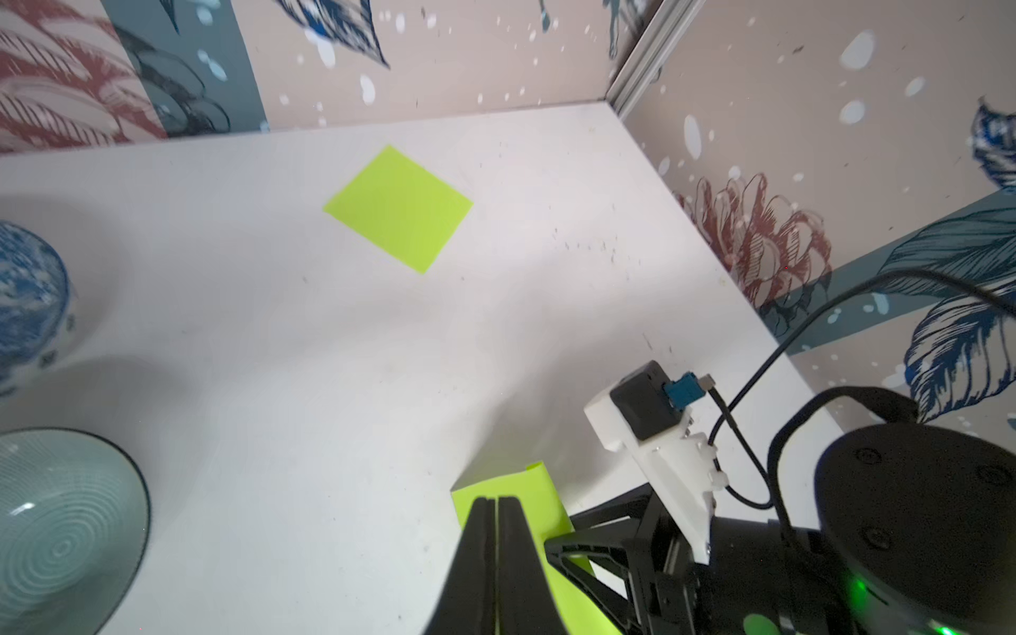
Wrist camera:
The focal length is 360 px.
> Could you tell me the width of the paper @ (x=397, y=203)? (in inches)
4.6 inches
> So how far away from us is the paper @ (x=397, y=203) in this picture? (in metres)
0.390 metres
